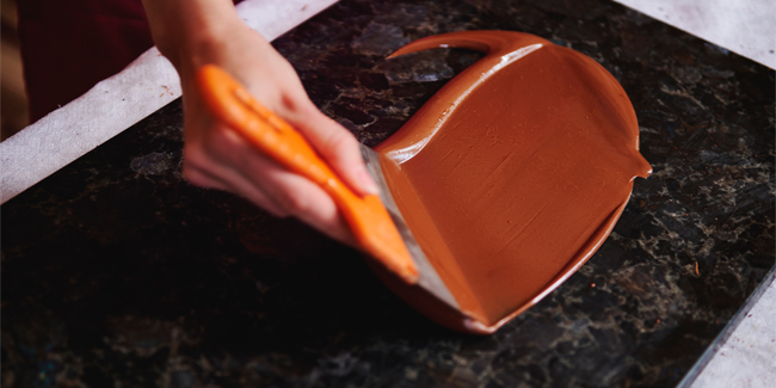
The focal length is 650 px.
In the real world, the longest dimension of the orange scraper handle at (x=305, y=165) is about 23.5 cm.
